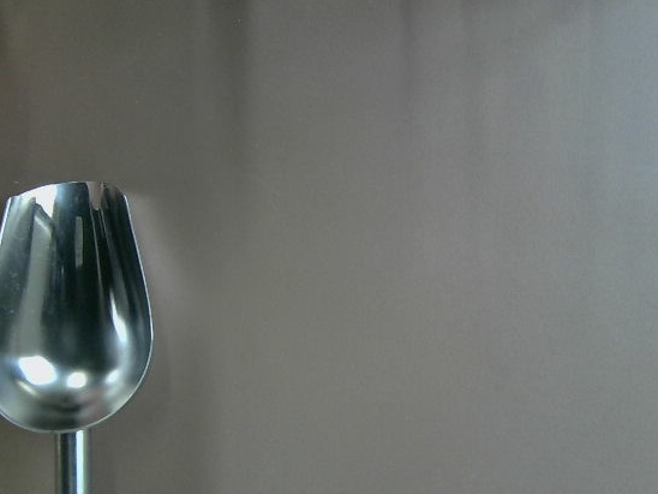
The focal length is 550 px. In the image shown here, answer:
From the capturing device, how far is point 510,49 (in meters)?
0.366

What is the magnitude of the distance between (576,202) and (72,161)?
32.9 cm

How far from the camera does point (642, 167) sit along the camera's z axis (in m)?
0.371

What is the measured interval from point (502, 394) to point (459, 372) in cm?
3.4

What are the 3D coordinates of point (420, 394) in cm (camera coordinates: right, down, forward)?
(6.1, 9.8, 36.6)

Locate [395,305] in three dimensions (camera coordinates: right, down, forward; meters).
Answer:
(0.044, 0.039, 0.365)

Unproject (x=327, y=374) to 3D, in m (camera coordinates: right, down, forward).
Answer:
(-0.001, 0.084, 0.363)

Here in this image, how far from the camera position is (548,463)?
369 millimetres

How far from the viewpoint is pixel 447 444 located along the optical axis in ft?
1.203

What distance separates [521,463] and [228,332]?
21.5 centimetres

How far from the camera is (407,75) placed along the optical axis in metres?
0.364

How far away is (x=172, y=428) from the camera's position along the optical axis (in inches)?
14.15

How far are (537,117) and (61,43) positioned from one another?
1.013ft

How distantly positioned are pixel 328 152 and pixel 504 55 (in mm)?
134

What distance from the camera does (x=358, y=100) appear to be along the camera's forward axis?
1.190 ft

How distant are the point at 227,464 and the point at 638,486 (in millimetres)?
280

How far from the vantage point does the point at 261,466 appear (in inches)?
14.24

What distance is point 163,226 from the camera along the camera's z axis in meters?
0.358
